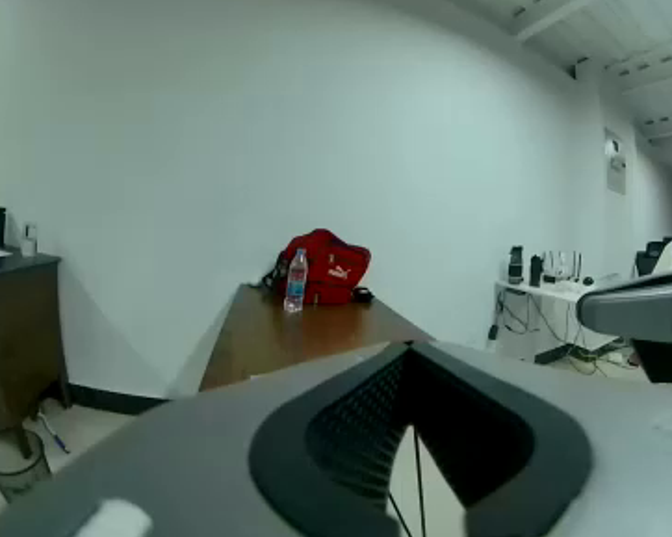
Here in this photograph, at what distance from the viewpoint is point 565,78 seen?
1.649 metres

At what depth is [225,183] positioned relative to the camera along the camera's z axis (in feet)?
3.954

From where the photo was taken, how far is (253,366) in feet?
2.007

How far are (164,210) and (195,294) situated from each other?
0.386 metres

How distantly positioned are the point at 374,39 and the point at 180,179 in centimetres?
123.5

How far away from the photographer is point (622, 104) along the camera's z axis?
1.656 meters

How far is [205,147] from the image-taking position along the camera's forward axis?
1.158 meters

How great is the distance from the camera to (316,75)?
1.200 metres

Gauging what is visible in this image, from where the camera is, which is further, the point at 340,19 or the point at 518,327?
the point at 518,327

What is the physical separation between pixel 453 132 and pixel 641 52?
2362 mm

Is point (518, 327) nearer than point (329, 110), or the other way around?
point (329, 110)

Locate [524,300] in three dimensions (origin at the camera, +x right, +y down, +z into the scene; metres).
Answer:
(1.228, 0.258, 1.616)

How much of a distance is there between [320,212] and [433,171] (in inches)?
26.98

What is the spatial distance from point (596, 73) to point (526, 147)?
1.371m

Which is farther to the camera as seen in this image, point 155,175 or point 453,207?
point 453,207

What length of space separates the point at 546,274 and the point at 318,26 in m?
2.008

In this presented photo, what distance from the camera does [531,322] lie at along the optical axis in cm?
165.5

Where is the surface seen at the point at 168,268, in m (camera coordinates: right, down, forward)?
(-0.743, 0.021, 1.212)

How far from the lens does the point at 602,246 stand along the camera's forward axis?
168.4 centimetres

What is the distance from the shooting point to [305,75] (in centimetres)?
118.8

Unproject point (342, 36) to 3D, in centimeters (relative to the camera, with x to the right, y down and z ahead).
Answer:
(-2.1, -121.8, 118.5)
